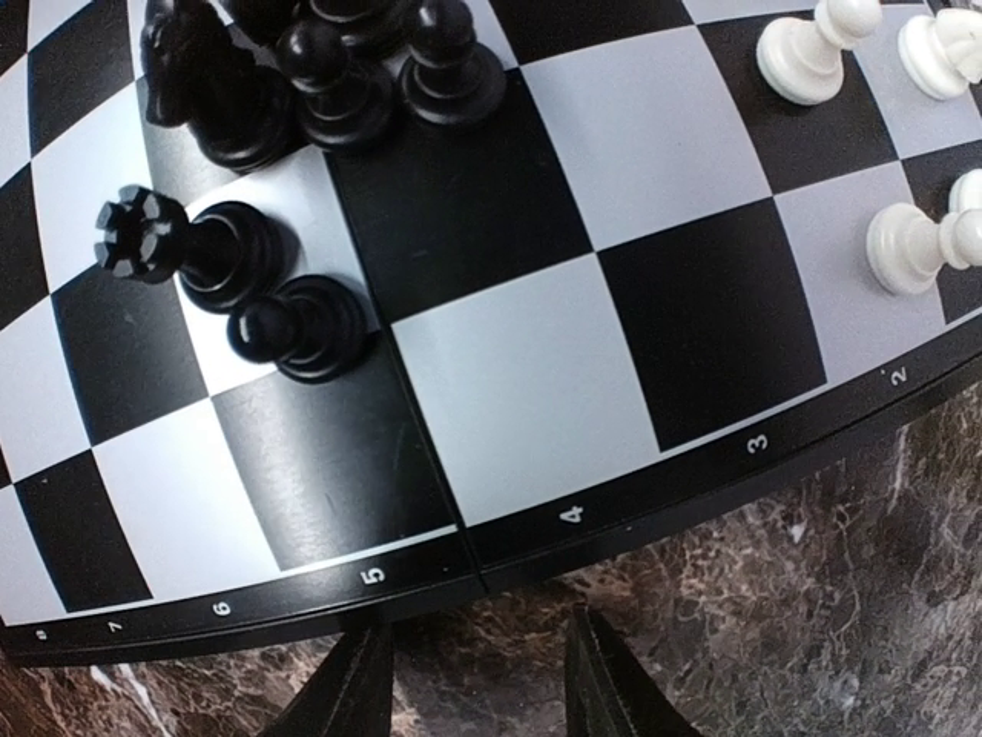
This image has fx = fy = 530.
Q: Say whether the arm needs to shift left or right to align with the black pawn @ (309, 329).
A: Left, judging by the image.
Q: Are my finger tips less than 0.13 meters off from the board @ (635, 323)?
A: Yes
